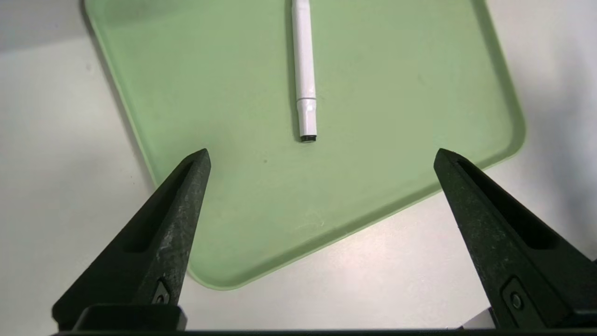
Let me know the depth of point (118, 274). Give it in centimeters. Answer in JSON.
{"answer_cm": 6.6}

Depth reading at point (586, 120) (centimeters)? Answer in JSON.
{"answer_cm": 38.6}

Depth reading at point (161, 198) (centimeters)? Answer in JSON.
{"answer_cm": 9.1}

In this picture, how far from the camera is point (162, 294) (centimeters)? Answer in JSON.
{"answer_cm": 7.5}

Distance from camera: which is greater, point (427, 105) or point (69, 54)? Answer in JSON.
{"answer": "point (427, 105)"}

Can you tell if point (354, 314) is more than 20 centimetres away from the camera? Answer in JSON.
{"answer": true}

